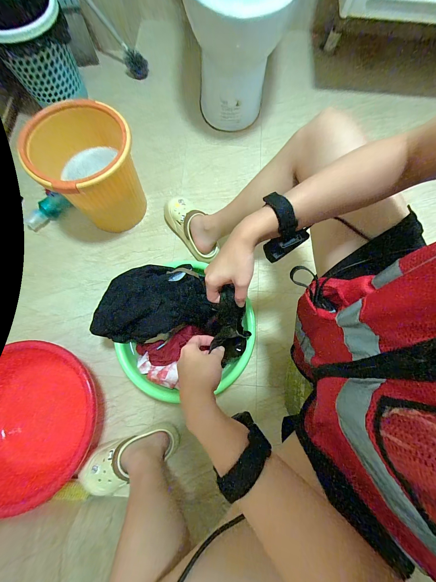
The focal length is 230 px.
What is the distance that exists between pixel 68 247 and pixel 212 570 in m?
0.867

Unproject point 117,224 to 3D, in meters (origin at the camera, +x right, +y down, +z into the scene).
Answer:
(-0.336, -0.220, 0.772)

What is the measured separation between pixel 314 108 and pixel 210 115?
0.431 metres

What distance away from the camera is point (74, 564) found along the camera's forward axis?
0.417 metres

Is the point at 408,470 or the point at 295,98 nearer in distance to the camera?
the point at 408,470

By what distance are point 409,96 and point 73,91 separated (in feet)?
4.252

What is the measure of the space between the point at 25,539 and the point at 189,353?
528mm

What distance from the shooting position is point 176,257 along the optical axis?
0.794 meters

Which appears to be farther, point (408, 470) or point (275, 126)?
point (275, 126)

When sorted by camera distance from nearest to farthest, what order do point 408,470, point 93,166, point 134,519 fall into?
point 408,470 < point 134,519 < point 93,166

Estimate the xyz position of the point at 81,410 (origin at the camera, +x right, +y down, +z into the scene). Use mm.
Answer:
(-384, 335, 654)

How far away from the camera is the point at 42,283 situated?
0.754 m

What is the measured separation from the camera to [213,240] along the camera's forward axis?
0.721 m

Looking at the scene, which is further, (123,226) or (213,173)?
(213,173)

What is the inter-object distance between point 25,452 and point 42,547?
22.5 centimetres

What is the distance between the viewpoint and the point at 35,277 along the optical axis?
75.8 cm

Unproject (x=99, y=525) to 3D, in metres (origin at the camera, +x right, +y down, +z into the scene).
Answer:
(-0.259, 0.511, 0.507)

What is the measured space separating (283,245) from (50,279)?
76.7cm

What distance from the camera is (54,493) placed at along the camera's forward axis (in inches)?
21.10

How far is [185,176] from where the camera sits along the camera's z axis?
873mm

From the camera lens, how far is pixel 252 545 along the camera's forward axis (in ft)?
0.872

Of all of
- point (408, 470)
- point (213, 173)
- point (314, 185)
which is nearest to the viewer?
point (408, 470)

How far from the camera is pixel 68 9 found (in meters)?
0.832
